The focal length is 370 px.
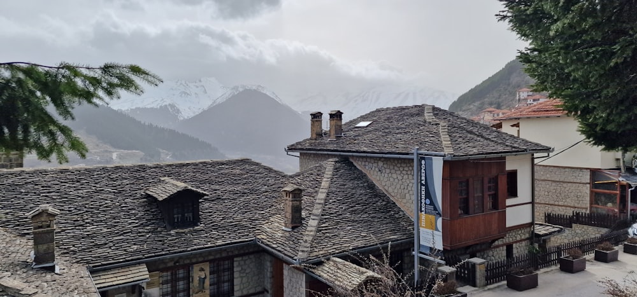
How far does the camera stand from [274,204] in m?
14.9

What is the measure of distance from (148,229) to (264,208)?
4.26 metres

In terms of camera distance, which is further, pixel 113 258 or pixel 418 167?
pixel 418 167

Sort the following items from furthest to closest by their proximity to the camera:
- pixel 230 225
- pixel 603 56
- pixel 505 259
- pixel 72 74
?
1. pixel 505 259
2. pixel 230 225
3. pixel 603 56
4. pixel 72 74

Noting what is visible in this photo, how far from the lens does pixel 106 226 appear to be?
37.4 ft

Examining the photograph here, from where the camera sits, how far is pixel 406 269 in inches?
542

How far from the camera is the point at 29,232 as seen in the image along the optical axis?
1065 centimetres

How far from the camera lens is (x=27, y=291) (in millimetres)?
7371

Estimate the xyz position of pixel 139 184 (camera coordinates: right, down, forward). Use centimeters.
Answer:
(-658, 131, 1370)

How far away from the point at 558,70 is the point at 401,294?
7.67 meters

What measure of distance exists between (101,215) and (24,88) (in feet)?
29.8

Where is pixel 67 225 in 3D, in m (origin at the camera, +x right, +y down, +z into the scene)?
(-7.41, 2.28, 11.03)

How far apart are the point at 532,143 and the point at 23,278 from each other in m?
18.1

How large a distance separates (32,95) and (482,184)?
13.9 metres

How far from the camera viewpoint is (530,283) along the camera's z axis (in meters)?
13.5

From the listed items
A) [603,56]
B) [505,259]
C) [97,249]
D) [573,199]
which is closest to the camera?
[603,56]

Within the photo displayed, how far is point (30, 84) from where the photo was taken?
3.93 metres

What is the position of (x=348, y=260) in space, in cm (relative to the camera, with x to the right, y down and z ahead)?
(96, 356, 1186)

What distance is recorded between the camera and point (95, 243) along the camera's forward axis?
10703 millimetres

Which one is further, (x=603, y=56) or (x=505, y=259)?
(x=505, y=259)

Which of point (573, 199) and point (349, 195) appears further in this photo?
point (573, 199)

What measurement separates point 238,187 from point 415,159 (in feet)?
23.6

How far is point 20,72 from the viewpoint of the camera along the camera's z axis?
3920 millimetres
